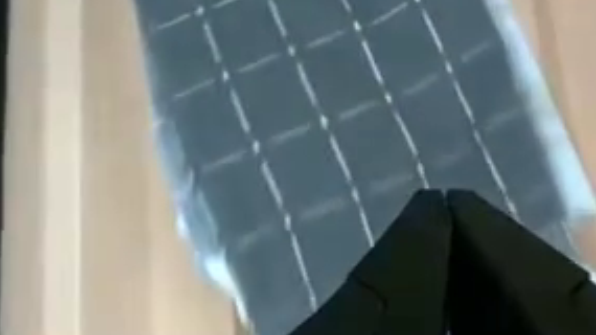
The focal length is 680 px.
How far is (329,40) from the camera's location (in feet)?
1.01

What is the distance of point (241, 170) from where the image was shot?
311 mm

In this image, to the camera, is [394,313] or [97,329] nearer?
[394,313]

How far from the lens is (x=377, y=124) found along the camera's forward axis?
29.8cm

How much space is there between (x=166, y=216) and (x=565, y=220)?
0.20 meters

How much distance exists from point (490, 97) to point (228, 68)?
120 mm

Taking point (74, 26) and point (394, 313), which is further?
point (74, 26)

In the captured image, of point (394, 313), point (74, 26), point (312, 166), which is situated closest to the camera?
point (394, 313)

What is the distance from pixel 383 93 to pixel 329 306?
23.8cm

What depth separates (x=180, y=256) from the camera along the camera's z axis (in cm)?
35.6

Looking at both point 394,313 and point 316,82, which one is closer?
point 394,313

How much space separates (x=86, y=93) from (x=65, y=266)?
9.6 cm

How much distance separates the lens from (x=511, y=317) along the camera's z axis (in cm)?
6.7

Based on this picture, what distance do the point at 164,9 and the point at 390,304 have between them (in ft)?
0.92

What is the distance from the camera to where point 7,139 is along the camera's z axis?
0.41 m

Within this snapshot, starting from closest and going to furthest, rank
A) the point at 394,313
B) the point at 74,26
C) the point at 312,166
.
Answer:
the point at 394,313 < the point at 312,166 < the point at 74,26

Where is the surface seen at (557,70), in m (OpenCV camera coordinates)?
(0.123, -0.046, 0.306)

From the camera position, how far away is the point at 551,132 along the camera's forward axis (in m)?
0.28

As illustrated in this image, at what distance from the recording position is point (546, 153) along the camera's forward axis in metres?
0.28

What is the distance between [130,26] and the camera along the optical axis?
0.39 m

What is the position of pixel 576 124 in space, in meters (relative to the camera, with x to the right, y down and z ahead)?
(0.128, -0.020, 0.300)

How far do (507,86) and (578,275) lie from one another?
8.89 inches

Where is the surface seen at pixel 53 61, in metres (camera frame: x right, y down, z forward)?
(-0.141, -0.062, 0.405)
